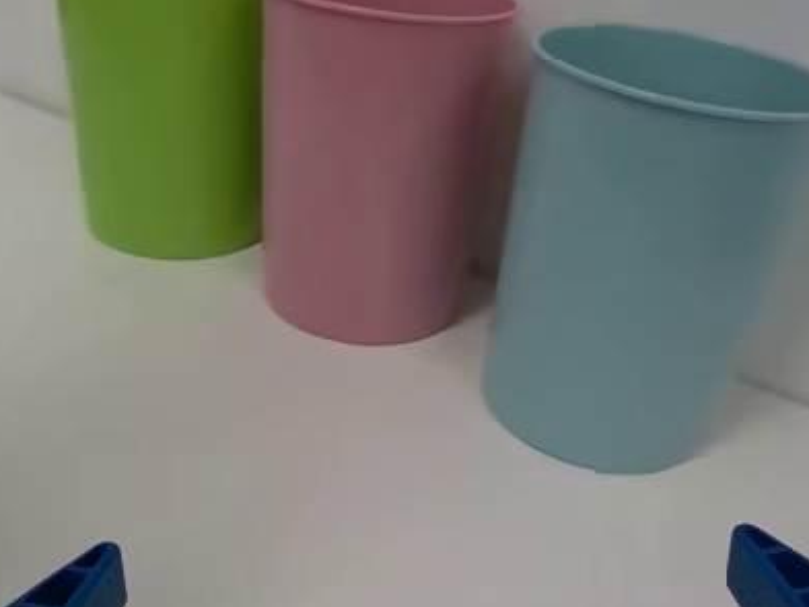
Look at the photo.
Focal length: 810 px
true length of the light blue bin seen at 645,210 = 262 millimeters.
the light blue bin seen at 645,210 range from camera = 390 millimeters.
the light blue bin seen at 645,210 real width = 140 millimeters.
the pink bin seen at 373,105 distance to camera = 465 millimeters.
